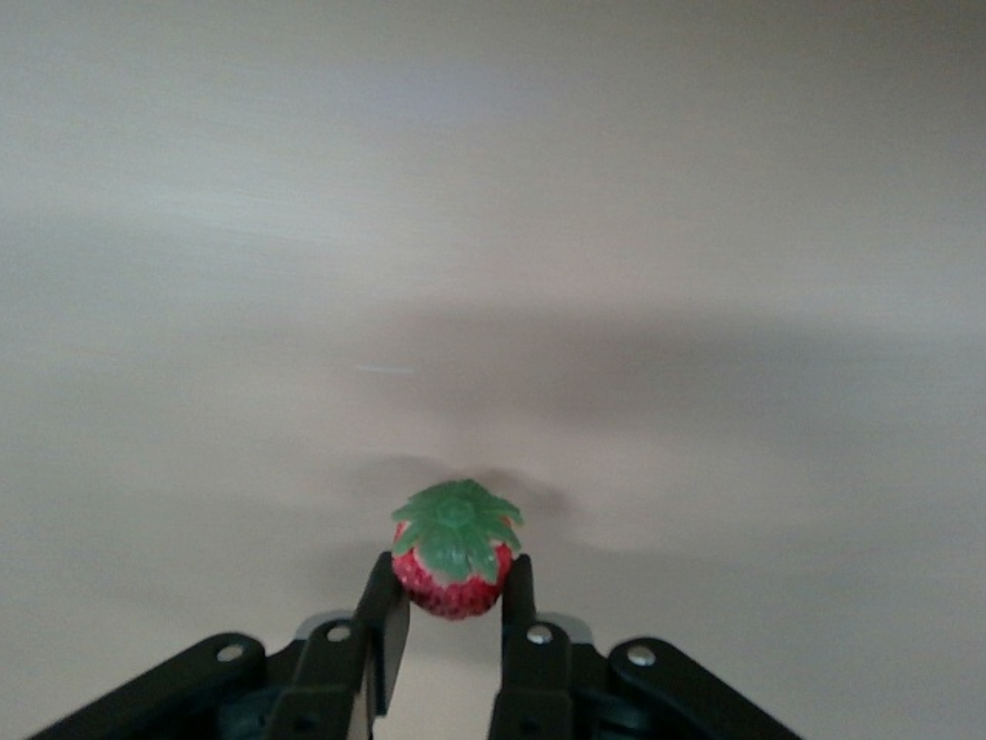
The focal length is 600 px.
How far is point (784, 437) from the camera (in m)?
0.17
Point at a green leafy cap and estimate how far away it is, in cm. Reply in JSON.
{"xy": [456, 520], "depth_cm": 14.3}
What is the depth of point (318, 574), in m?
0.18
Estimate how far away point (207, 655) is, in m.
0.11
